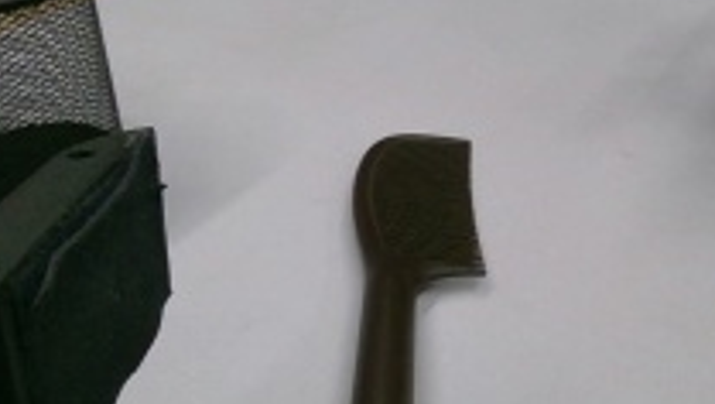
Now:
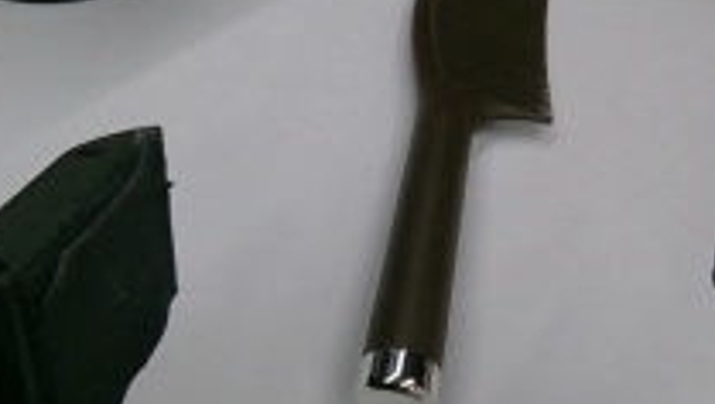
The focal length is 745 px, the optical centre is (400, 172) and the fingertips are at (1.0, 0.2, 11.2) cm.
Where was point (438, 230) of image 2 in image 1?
[395, 381]
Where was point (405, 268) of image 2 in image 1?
out of view
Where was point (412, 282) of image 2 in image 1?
out of view
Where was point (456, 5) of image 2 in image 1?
[390, 182]
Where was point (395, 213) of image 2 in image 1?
[354, 375]
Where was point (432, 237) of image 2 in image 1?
[390, 389]
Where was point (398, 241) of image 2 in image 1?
[359, 398]
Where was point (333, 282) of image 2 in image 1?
out of view
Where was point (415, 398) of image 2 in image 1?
out of view
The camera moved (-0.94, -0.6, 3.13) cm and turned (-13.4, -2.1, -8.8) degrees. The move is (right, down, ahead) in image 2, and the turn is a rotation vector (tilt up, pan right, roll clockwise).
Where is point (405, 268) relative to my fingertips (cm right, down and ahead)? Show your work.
In image 1: out of view, so can't triangulate
Depth by eye ≈ 18.5 cm
Right of the camera = (x - centre x) * depth / focal length = (405 - 400) * 18.5 / 745 = 0.1 cm
Down from the camera = (y - centre y) * depth / focal length = (268 - 172) * 18.5 / 745 = 2.4 cm
From the fingertips = (right, down, depth) - fingertips = (0.1, 2.4, 18.5) - (1.0, 0.2, 11.2) = (-0.9, 2.2, 7.3) cm
Would the fingertips close on that exact spot? no
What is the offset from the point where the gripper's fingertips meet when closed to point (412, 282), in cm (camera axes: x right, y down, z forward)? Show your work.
In image 1: out of view, so can't triangulate
Depth by eye ≈ 18.1 cm
Right of the camera = (x - centre x) * depth / focal length = (412 - 400) * 18.1 / 745 = 0.3 cm
Down from the camera = (y - centre y) * depth / focal length = (282 - 172) * 18.1 / 745 = 2.7 cm
From the fingertips = (right, down, depth) - fingertips = (0.3, 2.7, 18.1) - (1.0, 0.2, 11.2) = (-0.7, 2.5, 6.9) cm
Would the fingertips close on that exact spot? no
